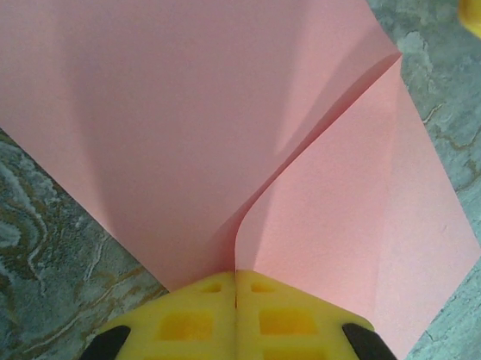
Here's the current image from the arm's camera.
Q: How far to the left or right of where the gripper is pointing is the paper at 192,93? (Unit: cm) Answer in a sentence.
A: With respect to the gripper tips, the lateral displacement of the paper at 192,93 is 1 centimetre to the left.
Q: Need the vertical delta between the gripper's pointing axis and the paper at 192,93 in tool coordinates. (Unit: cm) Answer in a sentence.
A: Looking through the wrist camera, the vertical separation between the gripper's forward line and the paper at 192,93 is 5 centimetres up.
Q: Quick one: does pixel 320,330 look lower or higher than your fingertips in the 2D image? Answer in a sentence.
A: In the 2D image, pixel 320,330 appears lower than the fingertips.
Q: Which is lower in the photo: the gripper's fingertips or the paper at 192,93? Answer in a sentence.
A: In the photo, the gripper's fingertips appear lower than the paper at 192,93.
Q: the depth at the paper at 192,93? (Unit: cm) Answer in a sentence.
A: The distance from the camera to the paper at 192,93 is 8 centimetres.
